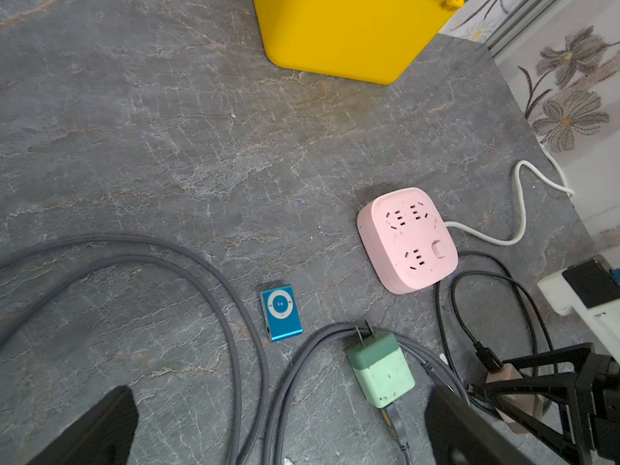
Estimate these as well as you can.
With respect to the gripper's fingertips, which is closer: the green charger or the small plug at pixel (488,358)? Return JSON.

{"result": "green charger"}

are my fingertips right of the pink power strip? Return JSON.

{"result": false}

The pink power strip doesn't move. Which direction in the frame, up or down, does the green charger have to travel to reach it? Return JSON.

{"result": "up"}

